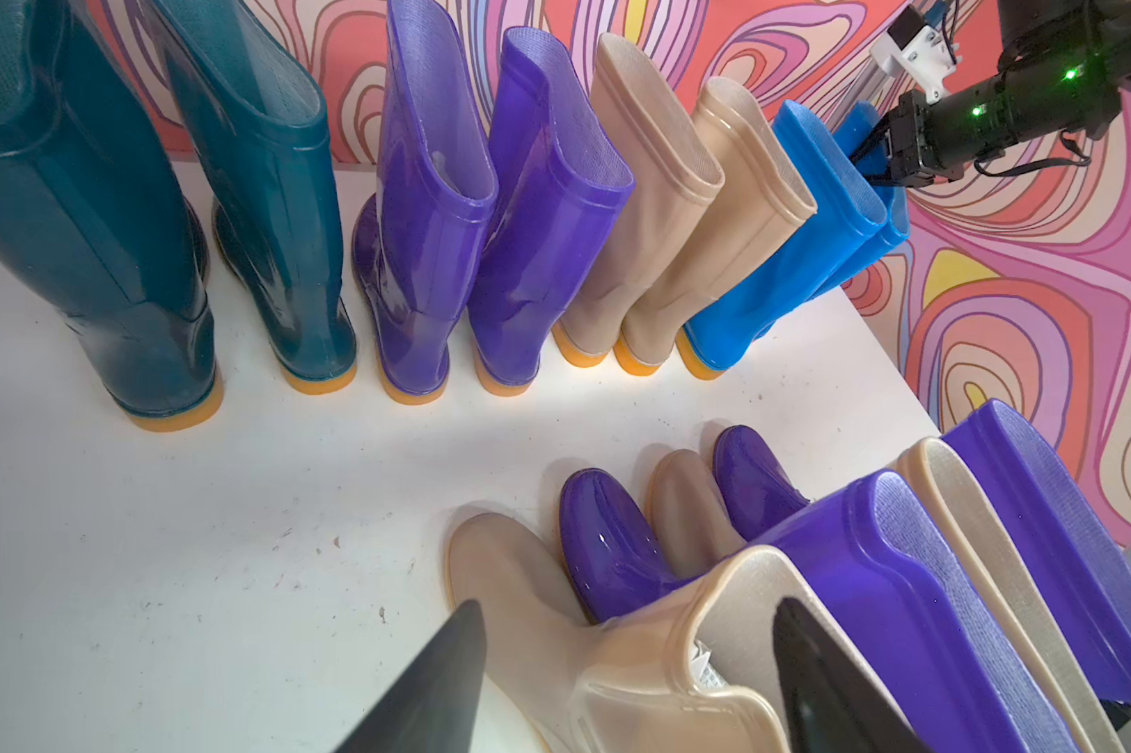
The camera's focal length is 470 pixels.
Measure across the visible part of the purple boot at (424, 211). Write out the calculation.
Actual size: about 28.3 cm
Endpoints: (398, 400), (452, 21)
Apparent size = sqrt((452 - 398)^2 + (400 - 21)^2) = 383 px
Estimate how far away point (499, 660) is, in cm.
32.9
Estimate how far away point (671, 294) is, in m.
0.476
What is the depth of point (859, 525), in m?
0.220
